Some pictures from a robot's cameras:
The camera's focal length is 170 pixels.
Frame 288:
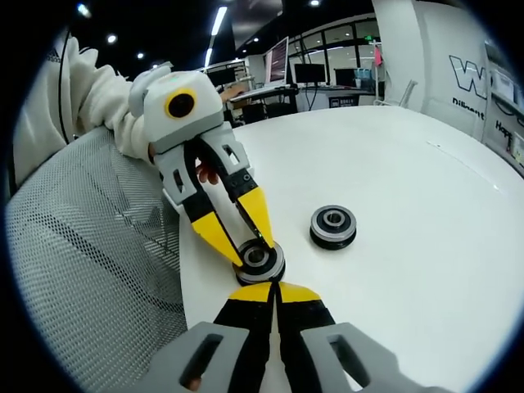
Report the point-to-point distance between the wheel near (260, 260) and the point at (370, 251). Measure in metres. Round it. ~0.10 metres.
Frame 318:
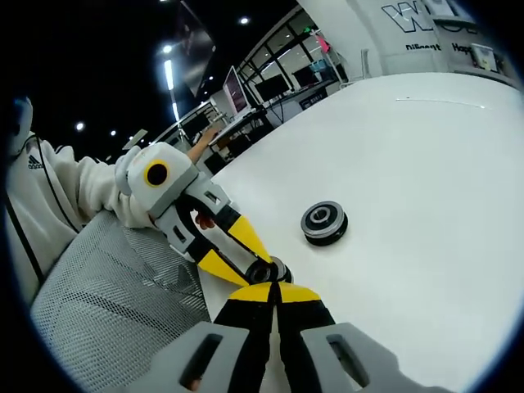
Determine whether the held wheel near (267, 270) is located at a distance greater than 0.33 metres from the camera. No.
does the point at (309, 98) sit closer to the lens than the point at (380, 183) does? No.
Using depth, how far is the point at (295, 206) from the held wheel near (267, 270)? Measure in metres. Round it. ~0.10 metres.
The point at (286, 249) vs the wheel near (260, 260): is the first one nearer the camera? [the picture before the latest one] No.
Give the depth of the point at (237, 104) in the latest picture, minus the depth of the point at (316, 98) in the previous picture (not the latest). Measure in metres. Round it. -1.03 metres.
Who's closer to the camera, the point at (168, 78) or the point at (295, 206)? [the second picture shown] The point at (295, 206).
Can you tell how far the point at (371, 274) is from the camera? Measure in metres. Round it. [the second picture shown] ~0.10 metres.
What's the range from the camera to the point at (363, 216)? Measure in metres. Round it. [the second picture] ~0.15 metres.
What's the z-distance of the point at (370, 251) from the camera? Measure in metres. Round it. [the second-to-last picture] ~0.13 metres.
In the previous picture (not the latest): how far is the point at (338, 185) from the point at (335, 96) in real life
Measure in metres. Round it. ~2.10 metres.
